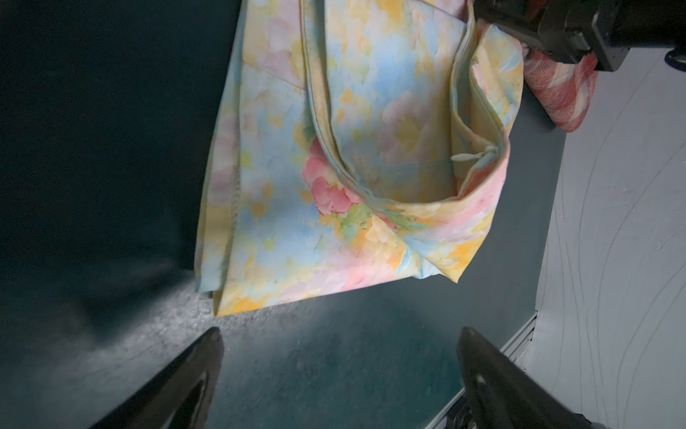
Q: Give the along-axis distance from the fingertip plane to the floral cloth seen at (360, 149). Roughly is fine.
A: 8 cm
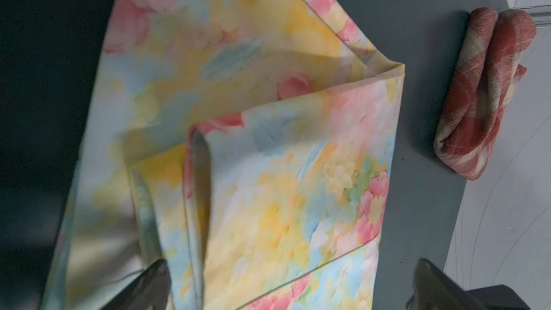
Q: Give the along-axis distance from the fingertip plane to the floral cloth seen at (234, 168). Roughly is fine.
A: 2 cm
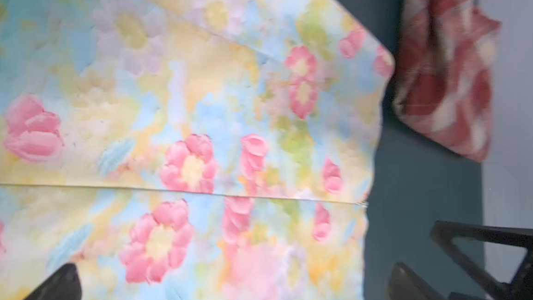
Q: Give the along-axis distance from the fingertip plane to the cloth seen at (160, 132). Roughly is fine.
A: 12 cm
